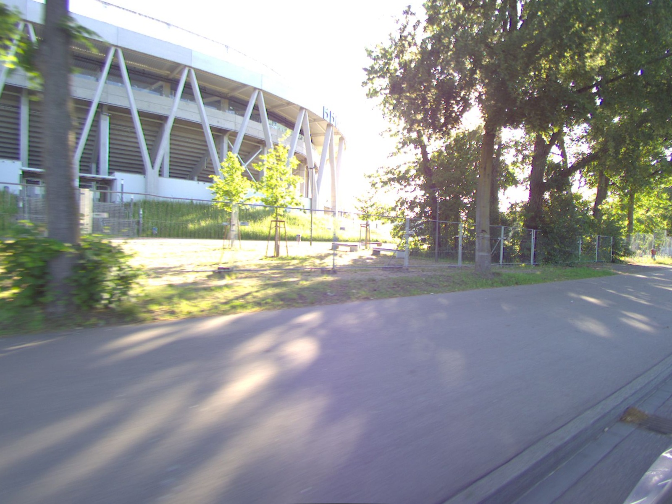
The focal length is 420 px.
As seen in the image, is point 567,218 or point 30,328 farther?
point 567,218

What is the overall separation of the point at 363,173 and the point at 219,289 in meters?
25.5

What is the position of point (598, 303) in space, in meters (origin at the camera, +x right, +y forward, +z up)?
(6.23, 9.82, -1.17)

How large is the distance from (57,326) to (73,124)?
2647 mm

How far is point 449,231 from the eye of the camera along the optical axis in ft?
90.9

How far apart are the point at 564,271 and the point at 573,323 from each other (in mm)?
12702

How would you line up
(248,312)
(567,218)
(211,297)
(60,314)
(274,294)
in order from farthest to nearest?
(567,218)
(274,294)
(211,297)
(248,312)
(60,314)

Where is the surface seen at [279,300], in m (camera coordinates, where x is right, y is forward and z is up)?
(-1.07, 7.90, -0.87)

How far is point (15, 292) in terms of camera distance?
5352mm

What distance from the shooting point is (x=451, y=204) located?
28435mm

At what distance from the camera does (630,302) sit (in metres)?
10.1

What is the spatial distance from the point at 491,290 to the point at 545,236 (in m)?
14.4

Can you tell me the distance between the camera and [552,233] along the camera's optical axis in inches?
915

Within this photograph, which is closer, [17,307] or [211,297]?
[17,307]

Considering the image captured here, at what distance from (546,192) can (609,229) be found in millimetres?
10398

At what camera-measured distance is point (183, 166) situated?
6870 cm

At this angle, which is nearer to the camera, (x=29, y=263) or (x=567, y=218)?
(x=29, y=263)

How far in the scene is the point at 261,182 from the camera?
765 inches

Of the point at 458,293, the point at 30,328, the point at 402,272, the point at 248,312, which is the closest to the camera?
the point at 30,328

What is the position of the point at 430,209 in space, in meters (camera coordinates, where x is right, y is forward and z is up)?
(6.53, 28.50, 2.78)

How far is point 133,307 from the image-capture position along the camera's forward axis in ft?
20.1

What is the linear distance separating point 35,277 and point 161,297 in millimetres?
1748

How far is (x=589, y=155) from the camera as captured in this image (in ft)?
70.9
